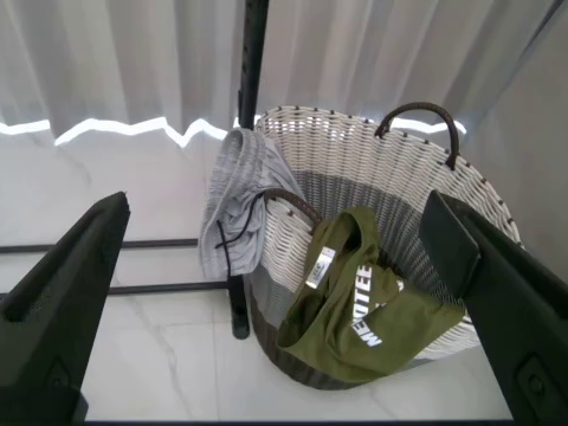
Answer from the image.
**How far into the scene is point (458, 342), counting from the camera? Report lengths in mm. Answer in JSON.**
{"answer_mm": 525}

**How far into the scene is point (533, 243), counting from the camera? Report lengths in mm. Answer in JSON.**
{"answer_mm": 1200}

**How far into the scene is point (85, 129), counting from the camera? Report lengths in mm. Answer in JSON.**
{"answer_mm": 1298}

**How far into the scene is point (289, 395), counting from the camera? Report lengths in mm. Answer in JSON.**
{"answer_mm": 813}

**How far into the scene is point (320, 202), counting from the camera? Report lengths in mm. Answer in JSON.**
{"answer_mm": 892}

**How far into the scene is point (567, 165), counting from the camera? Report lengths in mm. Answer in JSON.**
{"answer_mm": 1136}

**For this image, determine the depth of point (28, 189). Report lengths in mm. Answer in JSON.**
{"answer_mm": 1068}

